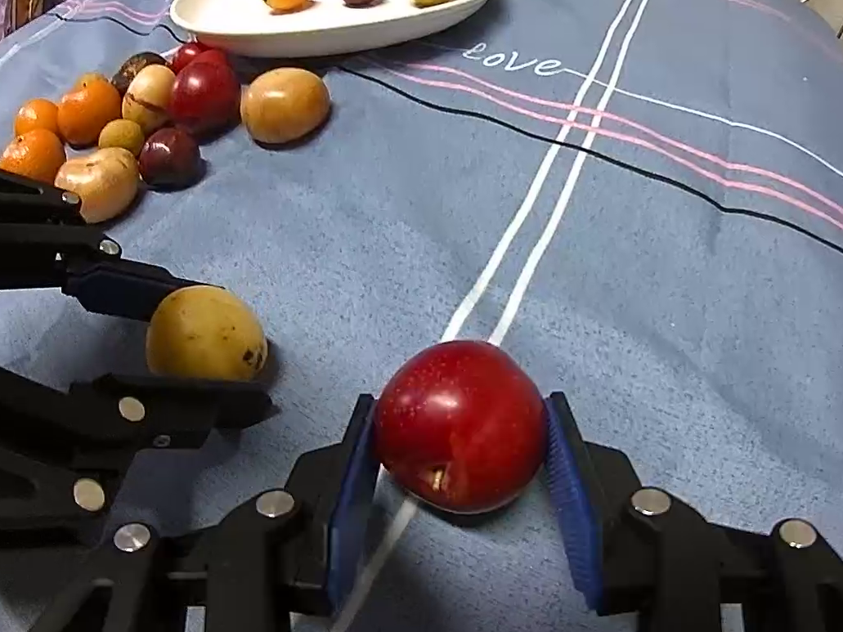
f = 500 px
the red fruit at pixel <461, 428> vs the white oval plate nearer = The red fruit
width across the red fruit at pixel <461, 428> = 3.7cm
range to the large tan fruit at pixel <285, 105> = 21.8cm
